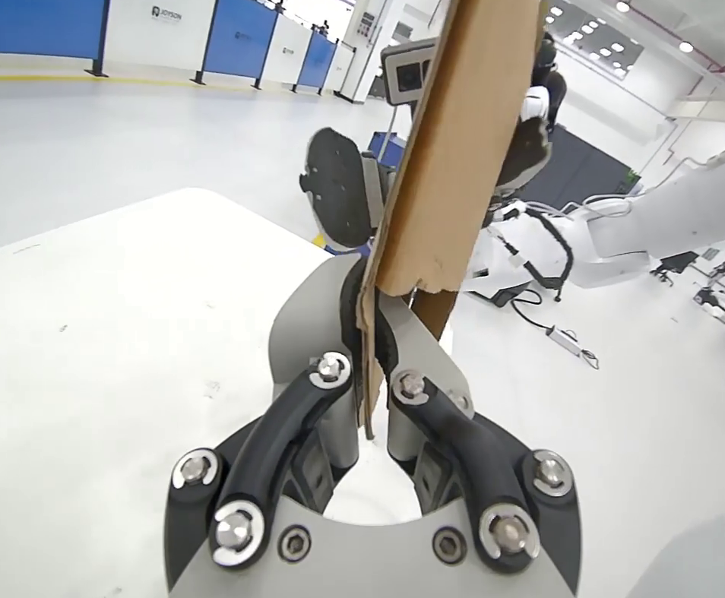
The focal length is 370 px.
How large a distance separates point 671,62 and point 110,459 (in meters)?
9.68

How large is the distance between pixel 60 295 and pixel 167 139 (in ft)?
8.51

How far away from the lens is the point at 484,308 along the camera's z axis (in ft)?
8.85

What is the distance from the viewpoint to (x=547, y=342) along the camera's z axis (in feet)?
8.69

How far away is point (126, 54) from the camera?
305.9 cm

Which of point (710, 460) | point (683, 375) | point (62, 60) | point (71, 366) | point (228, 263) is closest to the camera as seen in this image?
point (71, 366)

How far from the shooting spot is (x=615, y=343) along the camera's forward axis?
3.19 m

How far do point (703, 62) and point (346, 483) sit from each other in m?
9.78

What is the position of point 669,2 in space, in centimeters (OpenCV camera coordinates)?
(559.0, -539.8, 583.6)

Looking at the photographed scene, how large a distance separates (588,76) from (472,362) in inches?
285.24

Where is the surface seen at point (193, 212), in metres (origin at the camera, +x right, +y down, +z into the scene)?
(-0.301, -0.154, 0.644)

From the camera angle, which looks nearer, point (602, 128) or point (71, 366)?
point (71, 366)

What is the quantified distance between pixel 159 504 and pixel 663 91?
961.2 centimetres

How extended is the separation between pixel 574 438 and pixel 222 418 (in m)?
2.10

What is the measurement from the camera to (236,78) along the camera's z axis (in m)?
4.87

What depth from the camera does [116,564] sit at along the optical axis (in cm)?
25.4

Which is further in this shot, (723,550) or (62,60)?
(62,60)

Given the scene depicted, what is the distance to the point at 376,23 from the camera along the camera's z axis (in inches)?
244.29

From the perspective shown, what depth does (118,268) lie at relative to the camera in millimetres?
475

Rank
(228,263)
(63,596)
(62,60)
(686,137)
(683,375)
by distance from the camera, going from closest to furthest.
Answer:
(63,596) → (228,263) → (62,60) → (683,375) → (686,137)

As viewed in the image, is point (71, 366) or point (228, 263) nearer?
point (71, 366)

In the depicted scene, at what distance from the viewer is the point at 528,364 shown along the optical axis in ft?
7.55

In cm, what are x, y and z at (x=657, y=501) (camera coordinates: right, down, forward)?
(153.2, 105.6, 177.6)
